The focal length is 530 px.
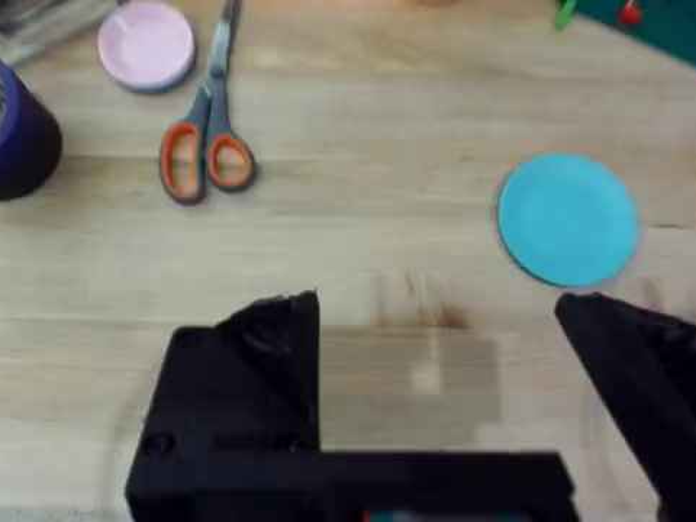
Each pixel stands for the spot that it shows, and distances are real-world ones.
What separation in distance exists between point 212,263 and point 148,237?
57mm

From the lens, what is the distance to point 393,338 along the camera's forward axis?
42.0 centimetres

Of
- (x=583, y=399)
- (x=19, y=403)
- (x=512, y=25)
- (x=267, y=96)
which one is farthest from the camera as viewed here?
(x=512, y=25)

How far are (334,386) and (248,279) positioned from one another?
0.11m

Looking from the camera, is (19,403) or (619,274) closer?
(19,403)

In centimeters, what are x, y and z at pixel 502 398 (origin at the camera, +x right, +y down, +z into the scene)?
(12.0, 10.7, 41.8)

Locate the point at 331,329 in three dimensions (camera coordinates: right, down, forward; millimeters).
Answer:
(-13, 55, 418)

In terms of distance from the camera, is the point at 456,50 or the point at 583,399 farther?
the point at 456,50

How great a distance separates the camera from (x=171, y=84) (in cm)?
44.6

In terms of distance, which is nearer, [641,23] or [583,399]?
[583,399]

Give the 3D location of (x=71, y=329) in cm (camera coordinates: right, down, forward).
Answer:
(-21.6, 5.4, 40.1)

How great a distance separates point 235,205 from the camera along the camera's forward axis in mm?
434

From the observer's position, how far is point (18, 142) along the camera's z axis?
36.9cm

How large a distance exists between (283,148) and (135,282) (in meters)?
0.16

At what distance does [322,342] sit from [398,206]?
0.425 feet

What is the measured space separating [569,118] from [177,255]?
1.172 ft

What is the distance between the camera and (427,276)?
0.43 m

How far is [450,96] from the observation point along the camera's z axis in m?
0.47

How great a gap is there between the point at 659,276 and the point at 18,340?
1.695 ft

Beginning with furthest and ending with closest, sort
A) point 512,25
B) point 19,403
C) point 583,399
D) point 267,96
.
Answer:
point 512,25 → point 267,96 → point 583,399 → point 19,403

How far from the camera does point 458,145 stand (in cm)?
46.2

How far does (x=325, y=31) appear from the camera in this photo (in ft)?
1.57

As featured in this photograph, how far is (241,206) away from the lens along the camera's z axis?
434mm
